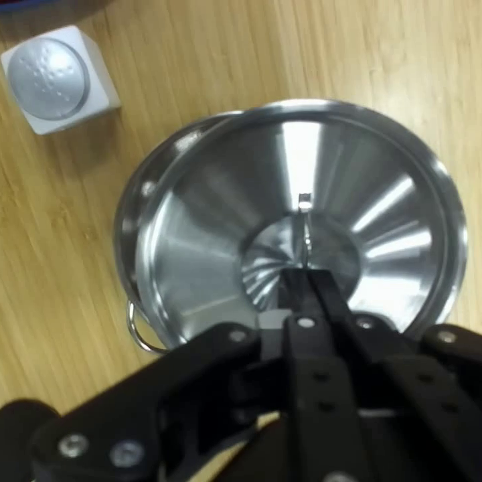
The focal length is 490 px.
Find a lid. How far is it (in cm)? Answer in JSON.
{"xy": [209, 267], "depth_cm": 18.1}
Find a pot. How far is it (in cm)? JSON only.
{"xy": [126, 235], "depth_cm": 22.3}
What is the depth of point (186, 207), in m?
0.18
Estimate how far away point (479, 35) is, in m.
0.25
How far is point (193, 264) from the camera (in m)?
0.18
